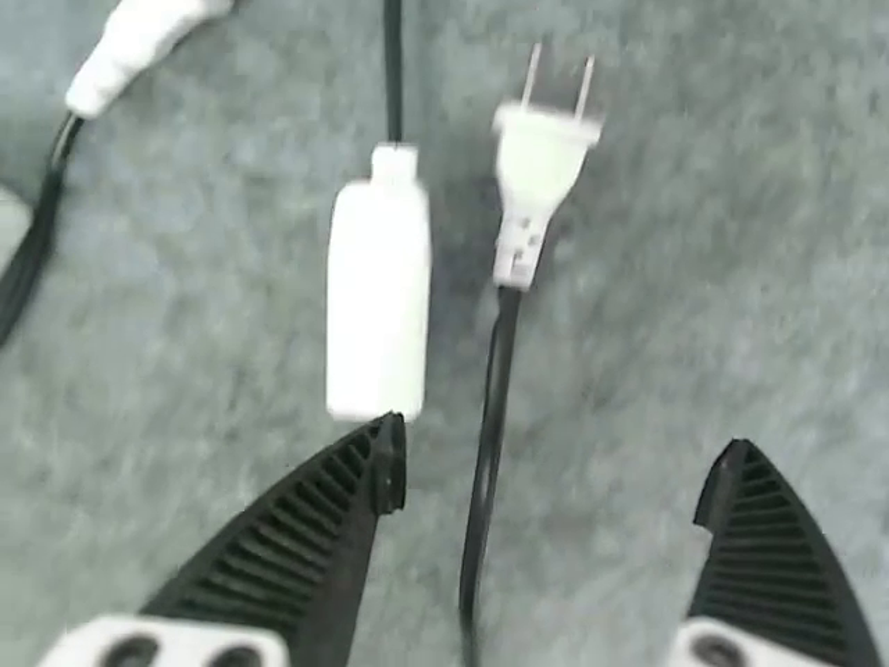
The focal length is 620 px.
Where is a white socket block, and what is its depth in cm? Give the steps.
Pixel: (378, 298)
Endpoints: (326, 281), (429, 283)
Span in pixels = √((429 - 326)² + (283 - 281)²) = 103 px
Physical span ≈ 2.3 cm
Depth = focal length × physical span / span in pixels = 620 × 2.3 / 103 = 13.8 cm
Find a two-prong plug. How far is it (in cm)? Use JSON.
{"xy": [542, 146], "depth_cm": 15.2}
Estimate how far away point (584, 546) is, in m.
0.191
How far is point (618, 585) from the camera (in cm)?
19.6
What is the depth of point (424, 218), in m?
0.141
